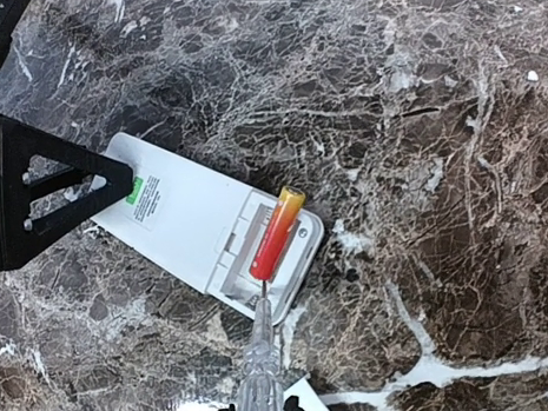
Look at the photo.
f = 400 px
Question: What is the depth value of the spot at (103, 291)? Use a full sentence.
Answer: The spot at (103, 291) has a depth from the camera of 0.226 m.

Question: From the viewpoint of this shot, is the spot at (278, 86) under 0.4 m away?
Answer: Yes.

Question: Need depth of the spot at (360, 141) from the camera. Use a full sentence.
Answer: Seen from the camera, the spot at (360, 141) lies at a depth of 0.184 m.

Question: How much distance separates the camera from the spot at (331, 187)? Use a full sentence.
Answer: Seen from the camera, the spot at (331, 187) lies at a depth of 0.185 m.

Question: the spot at (469, 278) or the spot at (105, 189) nearer to camera
Use a full sentence.
Answer: Of the spot at (469, 278) and the spot at (105, 189), the shallower in depth is the spot at (469, 278).

Question: How far does the camera sit from the spot at (401, 311)? Use a full sentence.
Answer: Seen from the camera, the spot at (401, 311) lies at a depth of 0.161 m.

Question: From the spot at (401, 311), how far is the spot at (278, 86)? Use a full sentence.
Answer: From the spot at (401, 311) to the spot at (278, 86) it is 0.127 m.

